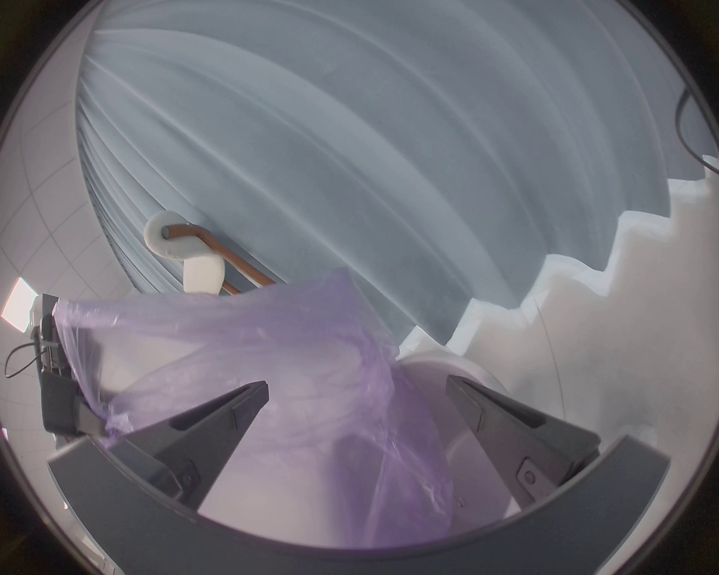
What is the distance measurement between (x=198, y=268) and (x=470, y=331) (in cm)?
85.3

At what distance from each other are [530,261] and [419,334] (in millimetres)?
355

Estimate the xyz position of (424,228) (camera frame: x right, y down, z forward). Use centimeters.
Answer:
(12.4, -11.3, 34.8)

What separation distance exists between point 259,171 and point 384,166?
216mm

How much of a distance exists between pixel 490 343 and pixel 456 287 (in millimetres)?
148

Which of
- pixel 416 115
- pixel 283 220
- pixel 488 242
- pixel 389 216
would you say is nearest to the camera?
pixel 416 115

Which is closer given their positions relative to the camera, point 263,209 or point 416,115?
point 416,115

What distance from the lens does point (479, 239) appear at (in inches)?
10.77

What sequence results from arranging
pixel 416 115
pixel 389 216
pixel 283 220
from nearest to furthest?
pixel 416 115 → pixel 389 216 → pixel 283 220

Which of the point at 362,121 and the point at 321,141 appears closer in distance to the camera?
the point at 362,121

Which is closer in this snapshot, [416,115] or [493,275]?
[416,115]

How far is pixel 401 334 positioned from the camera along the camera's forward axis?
1.846 ft

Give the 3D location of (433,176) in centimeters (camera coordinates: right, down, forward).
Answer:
(10.5, -15.6, 23.8)

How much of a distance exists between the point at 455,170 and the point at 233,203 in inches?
19.13

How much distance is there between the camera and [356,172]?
1.035ft

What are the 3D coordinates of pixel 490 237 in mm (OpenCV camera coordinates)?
(214, -83, 275)

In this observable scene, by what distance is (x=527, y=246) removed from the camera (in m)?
0.29

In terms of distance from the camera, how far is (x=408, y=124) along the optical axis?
21.1 centimetres

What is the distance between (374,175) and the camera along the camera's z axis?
0.30 m

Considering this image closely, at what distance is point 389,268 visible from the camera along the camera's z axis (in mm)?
377

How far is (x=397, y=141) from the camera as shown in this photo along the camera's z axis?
0.721ft

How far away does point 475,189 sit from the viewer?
0.25m

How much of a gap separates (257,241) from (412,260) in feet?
1.22
